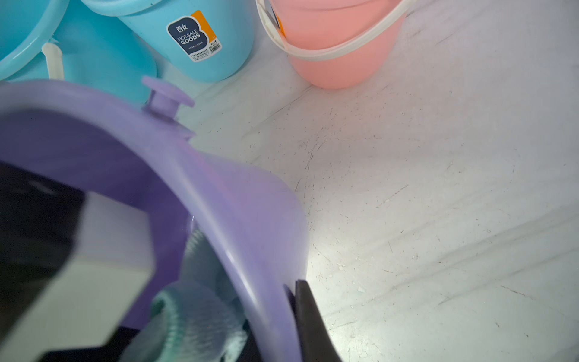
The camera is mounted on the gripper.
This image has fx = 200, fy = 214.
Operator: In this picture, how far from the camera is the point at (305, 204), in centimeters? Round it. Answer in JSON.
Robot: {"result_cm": 32}
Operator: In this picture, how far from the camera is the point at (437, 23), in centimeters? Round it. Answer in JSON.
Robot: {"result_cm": 33}
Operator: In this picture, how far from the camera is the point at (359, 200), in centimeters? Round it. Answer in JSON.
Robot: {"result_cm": 30}
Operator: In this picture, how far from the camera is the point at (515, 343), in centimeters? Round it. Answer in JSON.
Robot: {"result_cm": 24}
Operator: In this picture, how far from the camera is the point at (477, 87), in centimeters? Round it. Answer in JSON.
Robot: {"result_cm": 30}
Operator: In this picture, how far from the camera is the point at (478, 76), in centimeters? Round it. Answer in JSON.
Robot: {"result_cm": 30}
